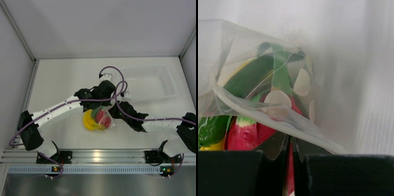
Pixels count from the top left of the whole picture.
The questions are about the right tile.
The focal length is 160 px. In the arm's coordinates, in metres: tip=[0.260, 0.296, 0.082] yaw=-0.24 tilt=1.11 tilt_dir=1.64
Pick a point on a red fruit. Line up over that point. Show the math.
Red fruit: at (246, 132)
Going straight down, the gripper lands at: (318, 122)
Error right in the picture ≈ -0.034 m
Error up in the picture ≈ -0.011 m
Picture right, in the arm's axes = (cos(yaw), sin(yaw)) = (cos(-0.24), sin(-0.24)) = (0.971, -0.238)
Picture up, in the arm's axes = (-sin(yaw), cos(yaw)) = (0.238, 0.971)
Move = error right × picture right + error up × picture up = -0.034 × (0.971, -0.238) + (-0.011) × (0.238, 0.971) = (-0.036, -0.003) m
Goal = tip + move = (0.260, 0.296) + (-0.036, -0.003) = (0.224, 0.293) m
Distance to move = √((-0.036)² + (-0.003)²) = 0.036 m
Lined up to begin with (within 0.02 m)? 0.036 ≥ 0.02, so no
